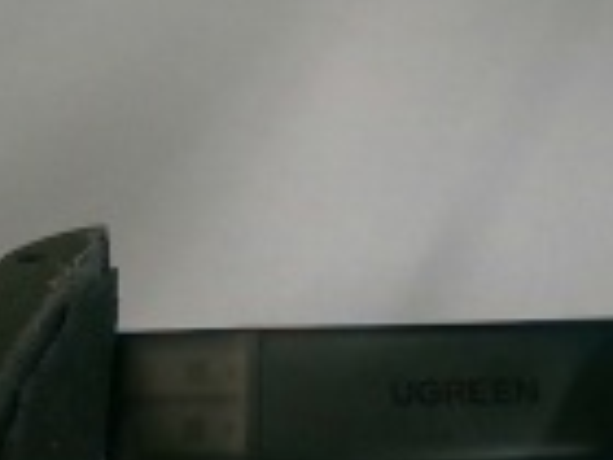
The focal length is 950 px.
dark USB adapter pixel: (396, 405)
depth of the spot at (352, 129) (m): 0.192
